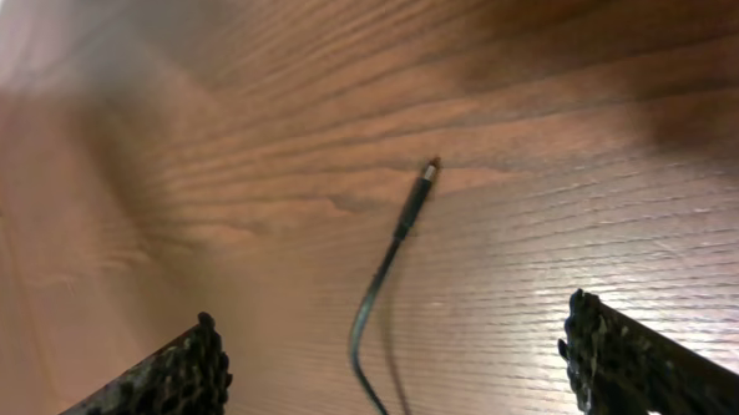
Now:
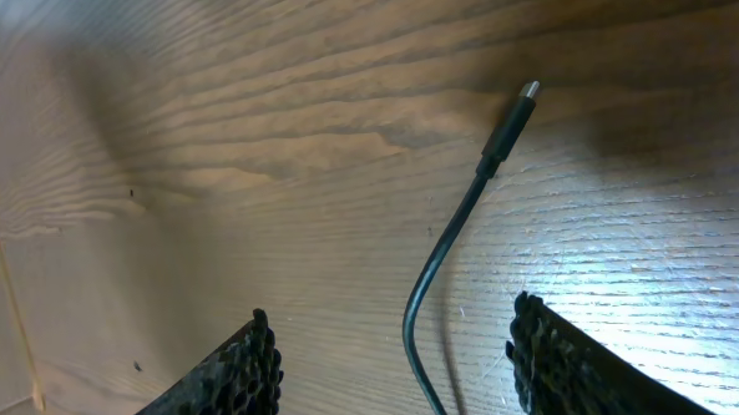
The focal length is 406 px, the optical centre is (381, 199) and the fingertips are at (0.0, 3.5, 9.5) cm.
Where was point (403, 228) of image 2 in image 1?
[354, 275]
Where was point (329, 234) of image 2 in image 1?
[299, 280]
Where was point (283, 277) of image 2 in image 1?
[264, 315]
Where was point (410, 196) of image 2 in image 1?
[358, 249]
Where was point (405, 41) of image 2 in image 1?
[343, 130]
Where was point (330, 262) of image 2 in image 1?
[301, 302]
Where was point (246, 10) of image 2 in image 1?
[226, 100]
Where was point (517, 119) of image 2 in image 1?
[417, 195]
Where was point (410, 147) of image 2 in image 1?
[354, 212]
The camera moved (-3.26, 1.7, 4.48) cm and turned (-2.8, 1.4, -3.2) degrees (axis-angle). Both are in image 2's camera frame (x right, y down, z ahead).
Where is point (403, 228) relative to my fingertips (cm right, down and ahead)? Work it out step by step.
In image 1: (354, 275)
Lens distortion: small
With the camera's turn undone = (354, 275) rotated by (2.8, -1.4, 3.2) degrees = (341, 253)
Shift in x = 341 - 403 = -62 px
Pixels from centre = 341 - 381 = -40 px
Depth = (focal length × move right - pixels from centre × move ahead) / shift = (406 × (-3.26) - (-40) × 4.48) / (-62) = (-1323.56 - (-179.2)) / (-62) = -1144.36 / (-62) = 18.5 cm
Right of the camera = (x - centre x) × depth / focal length = (403 - 381) × 18.5 / 406 = 1.0 cm
Down from the camera = (y - centre y) × depth / focal length = (228 - 199) × 18.5 / 406 = 1.3 cm
From the fingertips = (right, down, depth) - fingertips = (1.0, 1.3, 18.5) - (0.0, 3.5, 9.5) = (1.0, -2.2, 9.0) cm
Between the fingers? no
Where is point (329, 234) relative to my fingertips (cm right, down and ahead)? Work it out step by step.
In image 1: (299, 280)
Lens distortion: small
With the camera's turn undone = (299, 280) rotated by (2.8, -1.4, 3.2) degrees = (286, 255)
Shift in x = 286 - 329 = -43 px
Pixels from centre = 286 - 381 = -95 px
Depth = (focal length × move right - pixels from centre × move ahead) / shift = (406 × (-3.26) - (-95) × 4.48) / (-43) = (-1323.56 - (-425.6)) / (-43) = -897.96 / (-43) = 20.9 cm
Right of the camera = (x - centre x) × depth / focal length = (329 - 381) × 20.9 / 406 = -2.7 cm
Down from the camera = (y - centre y) × depth / focal length = (234 - 199) × 20.9 / 406 = 1.8 cm
From the fingertips = (right, down, depth) - fingertips = (-2.7, 1.8, 20.9) - (0.0, 3.5, 9.5) = (-2.7, -1.7, 11.4) cm
Between the fingers? no
